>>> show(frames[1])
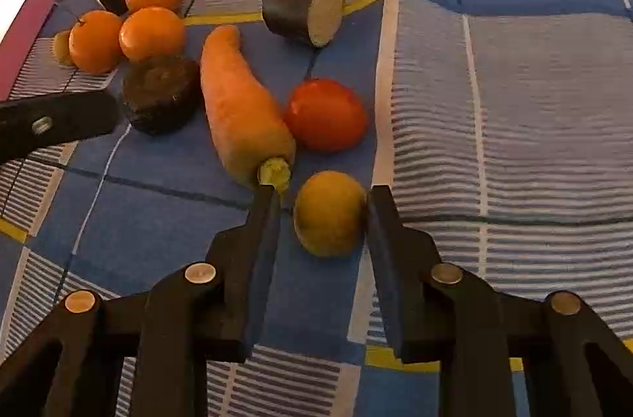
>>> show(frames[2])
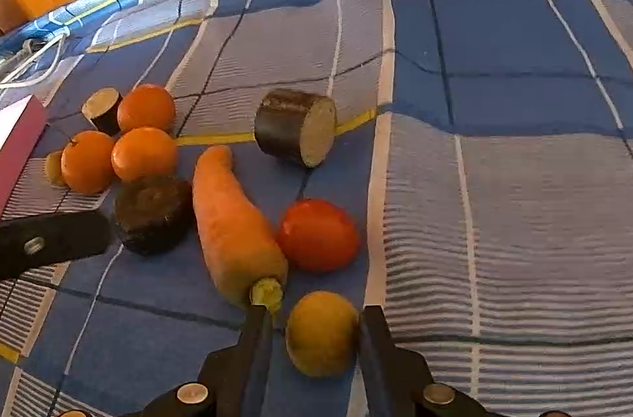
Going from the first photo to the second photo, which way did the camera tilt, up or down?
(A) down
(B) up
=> (B)
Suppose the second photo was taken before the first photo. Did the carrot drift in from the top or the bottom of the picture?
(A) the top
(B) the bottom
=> (B)
